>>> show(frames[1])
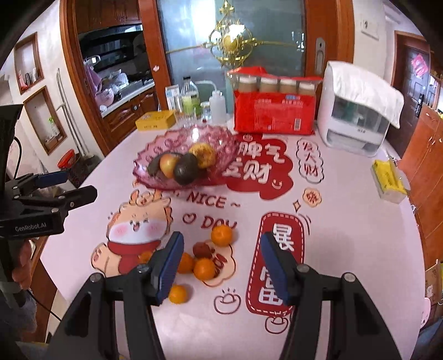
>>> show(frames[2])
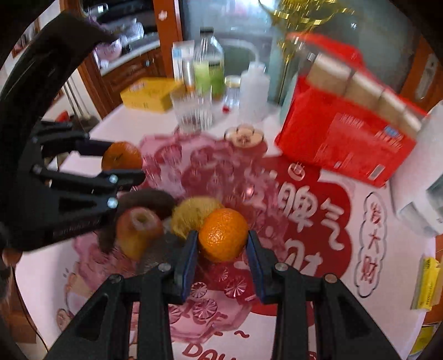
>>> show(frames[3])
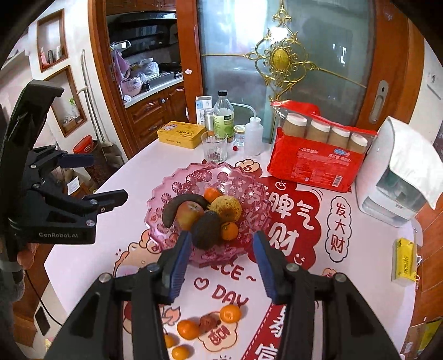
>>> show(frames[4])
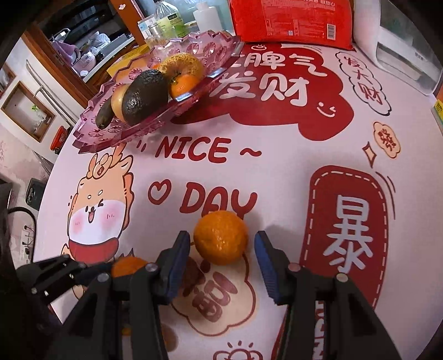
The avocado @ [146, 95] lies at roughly 5.9 inches from the camera.
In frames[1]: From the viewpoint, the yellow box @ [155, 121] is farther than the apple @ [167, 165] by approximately 9.6 inches.
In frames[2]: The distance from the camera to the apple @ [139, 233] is 6.7 inches.
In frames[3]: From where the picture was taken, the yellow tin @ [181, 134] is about 23.5 inches away.
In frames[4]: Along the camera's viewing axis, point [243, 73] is 8.7 inches out.
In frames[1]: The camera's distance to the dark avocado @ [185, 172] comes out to 14.4 inches.
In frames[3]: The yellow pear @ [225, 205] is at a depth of 14.2 inches.
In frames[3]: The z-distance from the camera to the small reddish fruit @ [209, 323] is 9.4 inches.
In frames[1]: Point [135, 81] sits 56.8 inches from the camera.
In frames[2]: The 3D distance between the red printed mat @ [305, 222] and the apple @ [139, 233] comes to 9.3 inches.
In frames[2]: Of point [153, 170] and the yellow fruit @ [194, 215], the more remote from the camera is point [153, 170].
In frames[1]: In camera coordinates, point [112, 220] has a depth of 14.4 inches.
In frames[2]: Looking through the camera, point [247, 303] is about 5.3 inches away.
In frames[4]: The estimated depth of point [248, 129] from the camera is 6.9 inches.
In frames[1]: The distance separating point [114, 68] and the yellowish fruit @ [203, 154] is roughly 85.2 inches.
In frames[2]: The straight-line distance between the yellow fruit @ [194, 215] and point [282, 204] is 5.8 inches.
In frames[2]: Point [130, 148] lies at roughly 5.8 inches from the camera.
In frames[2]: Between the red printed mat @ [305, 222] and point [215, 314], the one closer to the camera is point [215, 314].
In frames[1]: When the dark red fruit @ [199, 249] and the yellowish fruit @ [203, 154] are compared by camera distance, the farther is the yellowish fruit.
